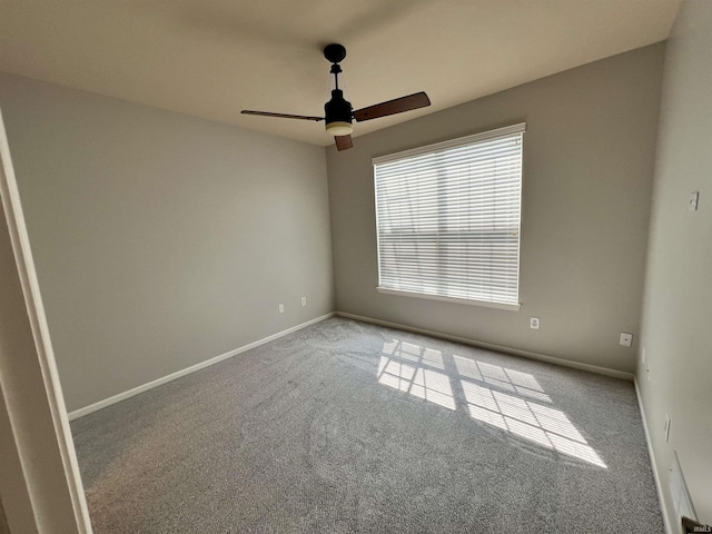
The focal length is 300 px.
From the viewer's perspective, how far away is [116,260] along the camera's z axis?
252cm

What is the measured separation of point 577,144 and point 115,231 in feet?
12.9

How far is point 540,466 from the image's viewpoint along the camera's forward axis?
1695 mm

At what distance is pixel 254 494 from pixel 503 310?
8.65 ft

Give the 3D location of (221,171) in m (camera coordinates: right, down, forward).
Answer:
(-1.43, -1.01, 3.16)

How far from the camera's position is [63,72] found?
2078 mm

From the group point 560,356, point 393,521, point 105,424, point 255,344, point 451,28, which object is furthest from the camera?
point 255,344

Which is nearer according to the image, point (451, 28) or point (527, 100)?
point (451, 28)

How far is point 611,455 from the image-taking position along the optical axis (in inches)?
68.8

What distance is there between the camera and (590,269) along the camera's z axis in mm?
2533

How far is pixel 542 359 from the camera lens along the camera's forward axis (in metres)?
2.88

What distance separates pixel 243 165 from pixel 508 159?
2774mm

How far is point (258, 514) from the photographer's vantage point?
4.92ft

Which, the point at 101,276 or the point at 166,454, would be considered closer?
the point at 166,454

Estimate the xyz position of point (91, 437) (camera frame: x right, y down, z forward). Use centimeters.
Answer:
(-188, 122, 211)

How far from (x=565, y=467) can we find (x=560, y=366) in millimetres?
1314

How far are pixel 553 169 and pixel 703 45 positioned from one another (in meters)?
1.32

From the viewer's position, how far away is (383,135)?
3.63 m

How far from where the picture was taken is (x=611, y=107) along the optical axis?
2.29 metres

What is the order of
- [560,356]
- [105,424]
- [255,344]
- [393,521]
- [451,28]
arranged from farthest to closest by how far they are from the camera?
1. [255,344]
2. [560,356]
3. [105,424]
4. [451,28]
5. [393,521]

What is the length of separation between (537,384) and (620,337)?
0.79 metres

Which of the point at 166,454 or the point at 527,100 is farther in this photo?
the point at 527,100

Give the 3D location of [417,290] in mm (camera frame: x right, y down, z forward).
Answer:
(769, 298, 3693)
